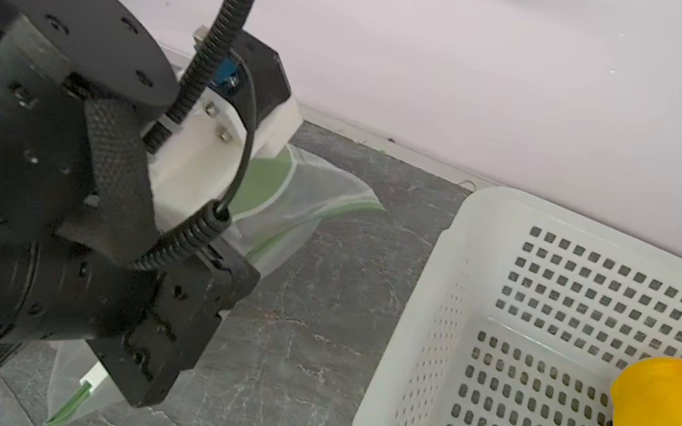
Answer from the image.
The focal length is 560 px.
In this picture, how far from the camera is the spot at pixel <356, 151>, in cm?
56.8
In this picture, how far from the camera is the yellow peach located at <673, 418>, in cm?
35.7
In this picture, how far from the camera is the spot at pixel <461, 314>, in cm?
42.9
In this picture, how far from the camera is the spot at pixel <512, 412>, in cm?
41.6
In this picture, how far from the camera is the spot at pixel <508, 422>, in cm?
41.0
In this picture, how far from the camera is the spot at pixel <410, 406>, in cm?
34.1
